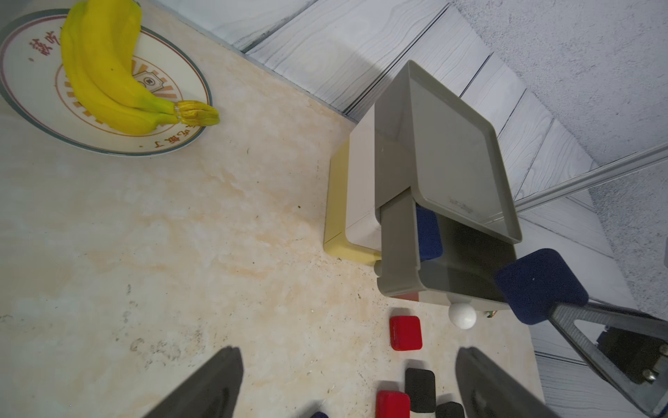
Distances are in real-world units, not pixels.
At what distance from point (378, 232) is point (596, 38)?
508mm

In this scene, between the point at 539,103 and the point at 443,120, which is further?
the point at 539,103

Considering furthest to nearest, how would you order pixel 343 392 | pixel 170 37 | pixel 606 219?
pixel 606 219, pixel 170 37, pixel 343 392

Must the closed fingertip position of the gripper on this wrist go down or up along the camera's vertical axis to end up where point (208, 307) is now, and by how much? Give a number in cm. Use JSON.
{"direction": "down", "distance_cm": 4.8}

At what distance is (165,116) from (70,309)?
0.215m

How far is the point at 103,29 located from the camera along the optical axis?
0.249m

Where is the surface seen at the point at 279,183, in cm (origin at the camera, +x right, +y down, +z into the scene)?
(-10.5, -6.0, 39.2)

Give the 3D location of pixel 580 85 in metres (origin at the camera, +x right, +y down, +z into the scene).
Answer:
(0.487, -0.262, 0.477)

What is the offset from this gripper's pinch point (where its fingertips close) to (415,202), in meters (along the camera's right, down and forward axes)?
(0.074, -0.069, 0.142)

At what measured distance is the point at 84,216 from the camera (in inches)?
10.02

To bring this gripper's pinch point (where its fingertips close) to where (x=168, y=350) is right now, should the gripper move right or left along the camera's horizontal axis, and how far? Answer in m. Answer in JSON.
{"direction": "left", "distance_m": 0.192}

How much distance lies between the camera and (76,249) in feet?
0.800

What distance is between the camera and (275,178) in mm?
391

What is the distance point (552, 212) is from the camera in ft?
2.376

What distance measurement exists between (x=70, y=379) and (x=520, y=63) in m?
0.761

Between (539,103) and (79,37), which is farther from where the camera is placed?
(539,103)

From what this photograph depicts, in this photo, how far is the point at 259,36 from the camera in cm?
39.8

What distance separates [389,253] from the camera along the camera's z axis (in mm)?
251

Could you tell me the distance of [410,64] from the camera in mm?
304

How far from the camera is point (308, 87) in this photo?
0.491 metres

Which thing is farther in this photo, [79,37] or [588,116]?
[588,116]

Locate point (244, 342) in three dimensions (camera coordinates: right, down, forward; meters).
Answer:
(-0.124, 0.143, 0.297)

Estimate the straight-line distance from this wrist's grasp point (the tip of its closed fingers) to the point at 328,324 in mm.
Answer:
285

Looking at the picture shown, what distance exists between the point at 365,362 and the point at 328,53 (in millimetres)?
505

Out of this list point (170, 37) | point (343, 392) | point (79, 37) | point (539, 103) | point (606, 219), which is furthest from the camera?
point (606, 219)

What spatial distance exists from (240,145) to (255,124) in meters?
0.052

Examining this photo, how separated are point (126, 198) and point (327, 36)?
37.7 centimetres
